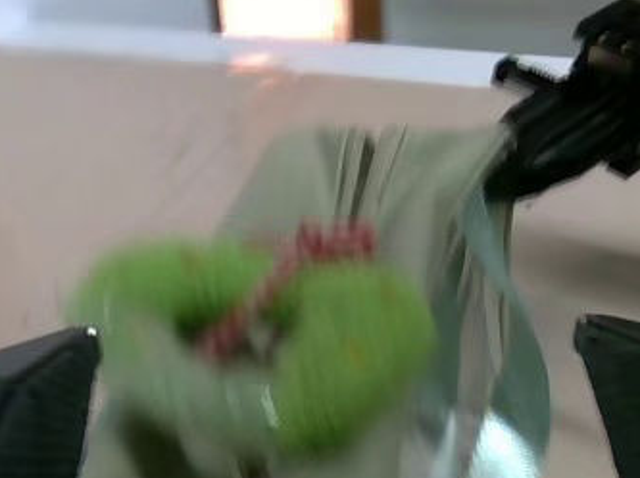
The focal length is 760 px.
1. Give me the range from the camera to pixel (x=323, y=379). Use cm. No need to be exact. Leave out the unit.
14
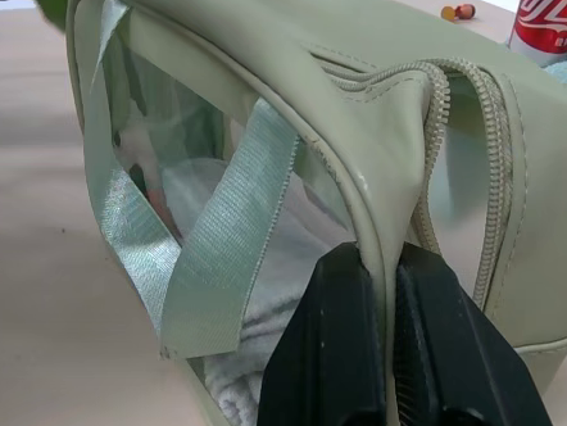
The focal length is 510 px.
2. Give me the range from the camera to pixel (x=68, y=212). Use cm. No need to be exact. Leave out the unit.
34
